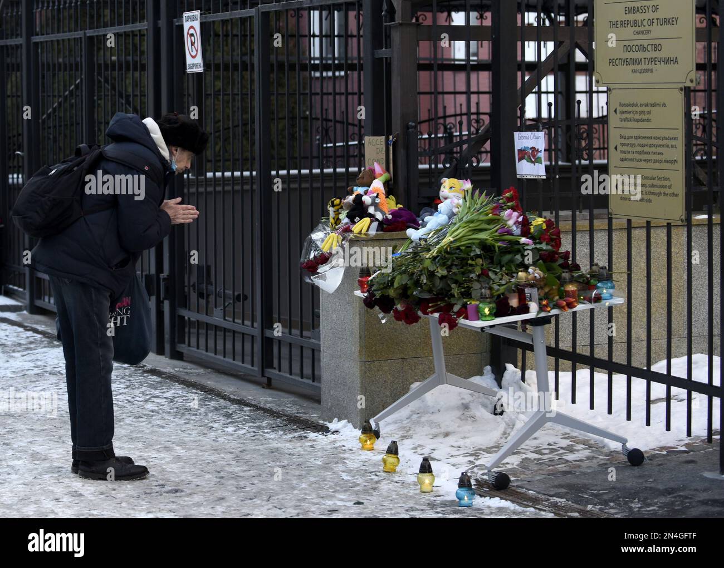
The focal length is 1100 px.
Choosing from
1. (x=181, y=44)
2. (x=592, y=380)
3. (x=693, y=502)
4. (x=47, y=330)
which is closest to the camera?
(x=693, y=502)

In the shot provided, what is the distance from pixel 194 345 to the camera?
9273mm

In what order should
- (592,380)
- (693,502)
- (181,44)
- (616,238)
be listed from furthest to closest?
1. (181,44)
2. (616,238)
3. (592,380)
4. (693,502)

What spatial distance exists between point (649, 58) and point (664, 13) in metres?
0.23

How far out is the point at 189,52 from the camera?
8383 millimetres

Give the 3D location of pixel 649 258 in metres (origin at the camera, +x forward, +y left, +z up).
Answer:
(5.68, -1.49, 0.13)

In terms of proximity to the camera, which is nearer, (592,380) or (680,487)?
(680,487)

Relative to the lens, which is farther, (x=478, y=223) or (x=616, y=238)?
(x=616, y=238)

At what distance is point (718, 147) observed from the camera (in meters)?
5.08

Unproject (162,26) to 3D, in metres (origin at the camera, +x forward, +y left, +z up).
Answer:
(8.80, 1.60, 2.07)

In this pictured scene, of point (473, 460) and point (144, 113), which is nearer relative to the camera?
point (473, 460)

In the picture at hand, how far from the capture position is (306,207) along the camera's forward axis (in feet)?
33.3

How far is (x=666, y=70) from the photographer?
5.28 meters

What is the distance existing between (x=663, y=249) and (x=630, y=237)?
1.81 metres

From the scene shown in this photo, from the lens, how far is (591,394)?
241 inches

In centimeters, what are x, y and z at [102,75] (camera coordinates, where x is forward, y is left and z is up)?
(990, 234, 188)

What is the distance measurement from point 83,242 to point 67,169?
0.36 m

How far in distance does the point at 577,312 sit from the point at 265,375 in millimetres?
2236

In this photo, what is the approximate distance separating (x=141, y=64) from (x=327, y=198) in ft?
7.22

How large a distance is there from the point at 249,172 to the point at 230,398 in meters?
1.66

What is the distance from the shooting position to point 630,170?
18.2ft

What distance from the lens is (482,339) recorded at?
6598 mm
